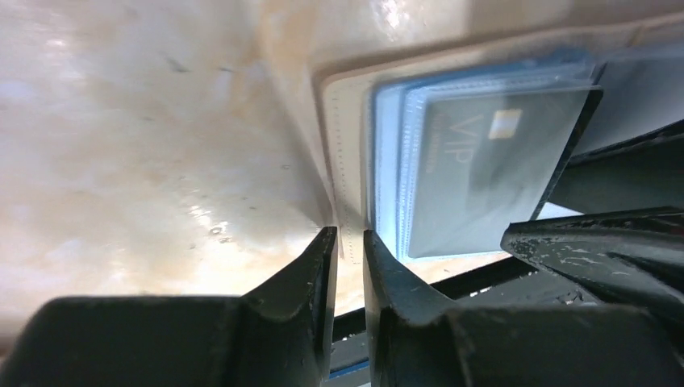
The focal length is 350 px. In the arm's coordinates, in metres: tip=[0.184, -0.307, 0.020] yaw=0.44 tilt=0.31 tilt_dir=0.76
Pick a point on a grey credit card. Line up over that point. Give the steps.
Grey credit card: pixel (494, 136)
Going straight down, the gripper lands at: (344, 230)
Gap right in the image ≈ 0.048 m
Gap up in the image ≈ 0.050 m
Image right, in the arm's axes = (cos(yaw), sin(yaw)) = (cos(0.44), sin(0.44)) = (0.905, 0.426)
Image up, in the arm's axes = (-sin(yaw), cos(yaw)) = (-0.426, 0.905)
Move = gap right × image right + gap up × image up = 0.048 × (0.905, 0.426) + 0.050 × (-0.426, 0.905) = (0.022, 0.066) m
Target = tip + move = (0.184, -0.307) + (0.022, 0.066) = (0.206, -0.241) m
Length of the move = √(0.022² + 0.066²) = 0.070 m
Lined up before moving (within 0.02 m)? 0.070 ≥ 0.02, so no
